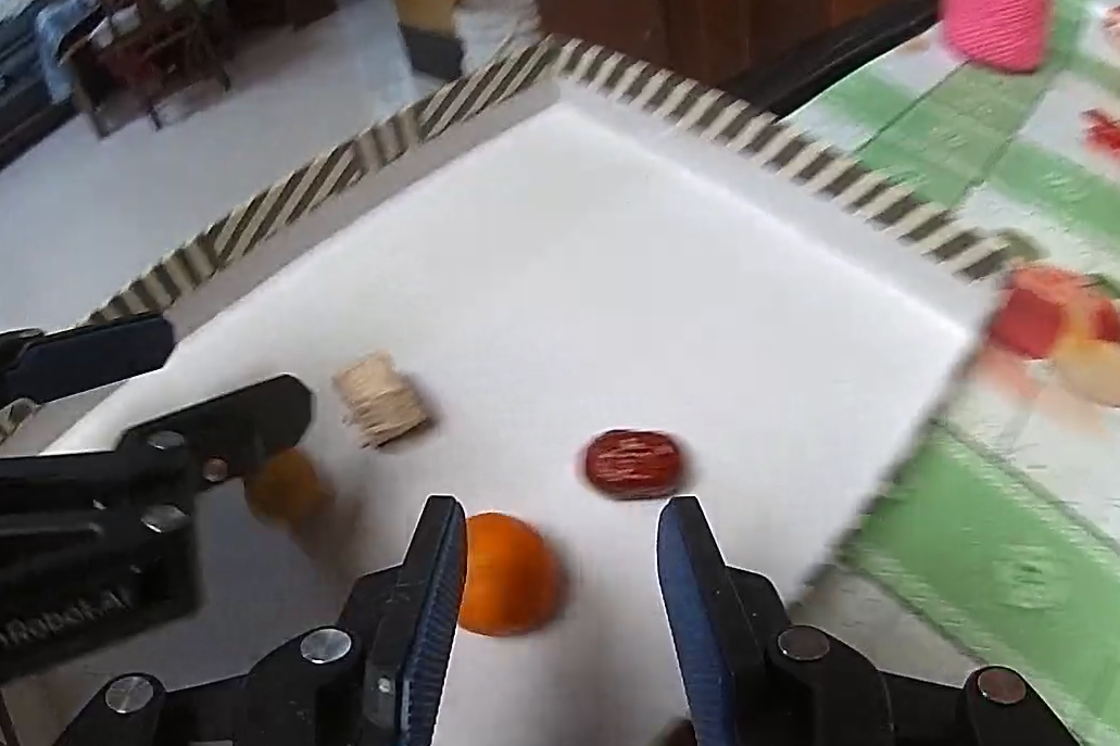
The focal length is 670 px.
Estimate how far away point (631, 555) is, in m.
0.173
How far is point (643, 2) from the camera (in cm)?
132.2
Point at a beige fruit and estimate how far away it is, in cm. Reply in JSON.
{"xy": [384, 401], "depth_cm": 18.9}
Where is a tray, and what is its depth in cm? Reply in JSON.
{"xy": [655, 230], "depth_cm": 25.2}
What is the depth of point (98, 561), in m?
0.083
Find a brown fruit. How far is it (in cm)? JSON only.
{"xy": [288, 488], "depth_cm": 18.4}
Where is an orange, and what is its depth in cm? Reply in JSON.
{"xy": [505, 574], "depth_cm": 15.0}
